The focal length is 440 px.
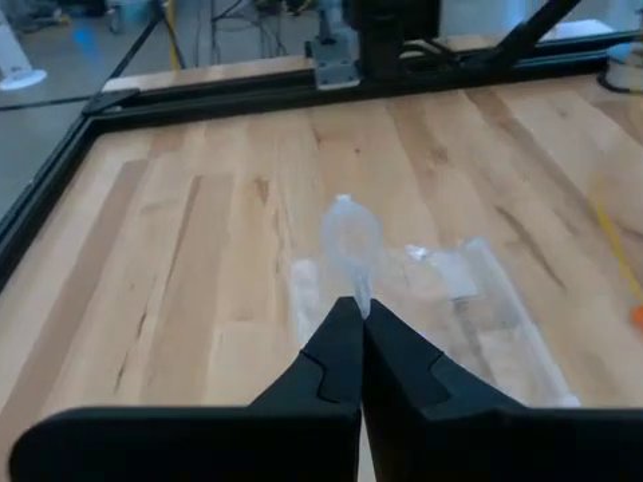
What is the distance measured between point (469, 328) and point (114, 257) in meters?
0.296

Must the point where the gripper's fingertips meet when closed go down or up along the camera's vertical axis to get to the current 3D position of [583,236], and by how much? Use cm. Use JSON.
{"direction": "up", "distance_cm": 2.4}

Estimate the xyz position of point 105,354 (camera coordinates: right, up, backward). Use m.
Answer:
(-0.152, -0.080, -0.304)

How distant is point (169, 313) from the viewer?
12.77 inches

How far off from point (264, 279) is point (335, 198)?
112mm

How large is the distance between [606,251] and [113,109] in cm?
57.3

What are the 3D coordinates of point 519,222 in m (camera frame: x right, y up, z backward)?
(0.164, 0.015, -0.359)

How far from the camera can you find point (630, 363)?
0.851 ft

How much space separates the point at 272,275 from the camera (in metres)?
0.343

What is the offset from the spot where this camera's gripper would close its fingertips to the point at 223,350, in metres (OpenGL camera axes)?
(-0.078, -0.055, -0.187)

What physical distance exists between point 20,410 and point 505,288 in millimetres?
338

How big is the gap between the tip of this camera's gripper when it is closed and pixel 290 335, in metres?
0.199

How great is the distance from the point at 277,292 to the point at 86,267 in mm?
176

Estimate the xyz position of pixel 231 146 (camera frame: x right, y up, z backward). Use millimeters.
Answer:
(-104, 108, -499)

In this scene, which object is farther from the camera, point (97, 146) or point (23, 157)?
point (23, 157)

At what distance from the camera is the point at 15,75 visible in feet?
9.723

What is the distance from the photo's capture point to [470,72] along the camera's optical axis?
0.540 m

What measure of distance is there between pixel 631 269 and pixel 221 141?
1.372ft

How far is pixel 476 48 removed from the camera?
62.0 centimetres

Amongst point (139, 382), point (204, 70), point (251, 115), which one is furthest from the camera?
point (204, 70)

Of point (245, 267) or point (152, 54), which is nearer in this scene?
point (245, 267)

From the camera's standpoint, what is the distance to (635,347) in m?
0.266

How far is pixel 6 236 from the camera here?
0.388 meters

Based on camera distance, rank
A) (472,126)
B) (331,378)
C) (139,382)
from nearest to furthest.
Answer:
(331,378)
(139,382)
(472,126)

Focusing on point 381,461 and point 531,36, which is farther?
point 531,36

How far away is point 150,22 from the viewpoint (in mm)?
3503

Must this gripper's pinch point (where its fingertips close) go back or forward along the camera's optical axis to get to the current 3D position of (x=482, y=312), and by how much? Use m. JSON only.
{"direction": "forward", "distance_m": 0.188}
